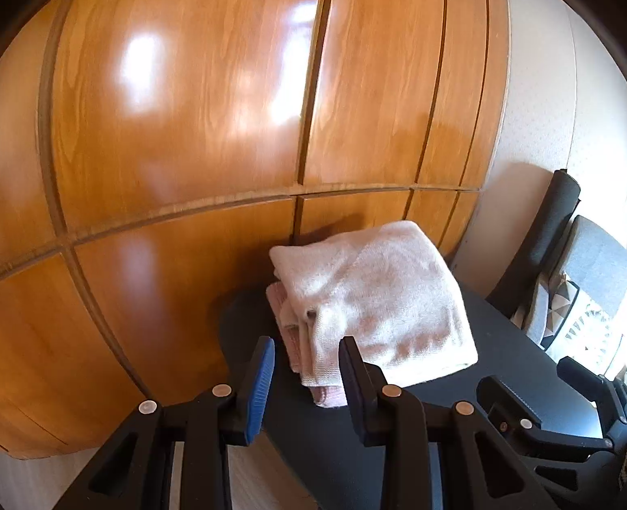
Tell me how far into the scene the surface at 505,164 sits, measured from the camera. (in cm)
The camera is 95.2 centimeters from the surface at 505,164.
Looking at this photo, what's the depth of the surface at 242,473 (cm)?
About 60.8 centimeters from the camera.
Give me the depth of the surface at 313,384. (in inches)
The surface at 313,384 sits about 11.2 inches away.
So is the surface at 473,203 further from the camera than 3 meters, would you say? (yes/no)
No.
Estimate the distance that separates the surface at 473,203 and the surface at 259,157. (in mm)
It's about 1210 millimeters.
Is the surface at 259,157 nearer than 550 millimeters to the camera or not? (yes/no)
Yes.
